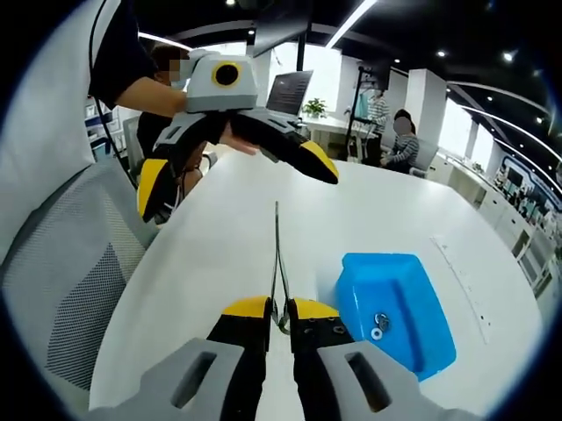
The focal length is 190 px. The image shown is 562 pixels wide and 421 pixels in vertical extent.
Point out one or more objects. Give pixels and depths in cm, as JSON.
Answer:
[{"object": "tweezers", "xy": [276, 250], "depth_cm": 27.7}]

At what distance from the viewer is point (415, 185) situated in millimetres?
607

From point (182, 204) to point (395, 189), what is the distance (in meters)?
0.618

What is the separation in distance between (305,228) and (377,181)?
0.384 meters

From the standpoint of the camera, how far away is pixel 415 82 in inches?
95.68

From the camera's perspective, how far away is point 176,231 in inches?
11.29

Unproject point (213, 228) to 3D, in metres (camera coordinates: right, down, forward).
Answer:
(-0.118, 0.025, 0.304)

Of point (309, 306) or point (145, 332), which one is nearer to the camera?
point (309, 306)

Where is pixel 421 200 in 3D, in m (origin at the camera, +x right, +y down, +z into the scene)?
(0.464, -0.045, 0.494)

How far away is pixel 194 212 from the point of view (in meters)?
0.335

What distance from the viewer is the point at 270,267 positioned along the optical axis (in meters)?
0.251

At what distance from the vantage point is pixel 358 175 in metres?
0.586

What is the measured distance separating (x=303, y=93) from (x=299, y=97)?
30mm

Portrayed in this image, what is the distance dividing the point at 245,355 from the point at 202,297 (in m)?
0.175

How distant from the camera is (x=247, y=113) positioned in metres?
0.178

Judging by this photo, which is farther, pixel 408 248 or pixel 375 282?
pixel 408 248

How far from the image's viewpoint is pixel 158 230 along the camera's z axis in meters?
0.285

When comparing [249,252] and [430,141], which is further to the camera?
[430,141]
